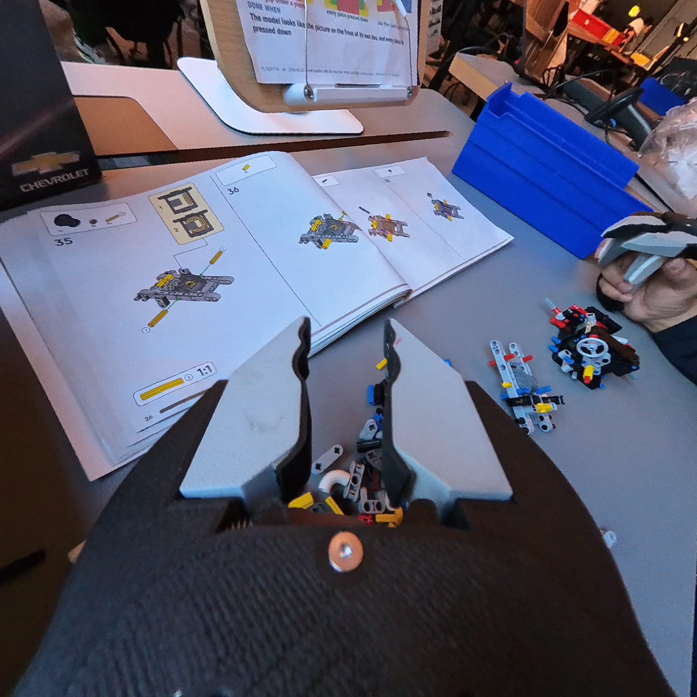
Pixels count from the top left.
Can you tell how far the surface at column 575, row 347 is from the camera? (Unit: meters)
The surface at column 575, row 347 sits about 0.31 metres away.

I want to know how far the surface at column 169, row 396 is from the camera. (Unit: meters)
Approximately 0.18 metres.

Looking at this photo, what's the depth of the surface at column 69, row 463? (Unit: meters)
Maybe 0.15 metres.

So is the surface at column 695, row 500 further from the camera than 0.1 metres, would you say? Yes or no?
yes

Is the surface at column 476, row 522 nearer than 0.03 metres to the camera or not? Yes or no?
no

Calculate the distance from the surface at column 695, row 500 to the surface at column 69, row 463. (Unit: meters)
About 0.51 metres, straight-line.

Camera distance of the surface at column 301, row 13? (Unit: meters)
Its depth is about 0.27 metres.

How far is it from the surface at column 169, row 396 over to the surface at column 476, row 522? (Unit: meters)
Close to 0.18 metres.

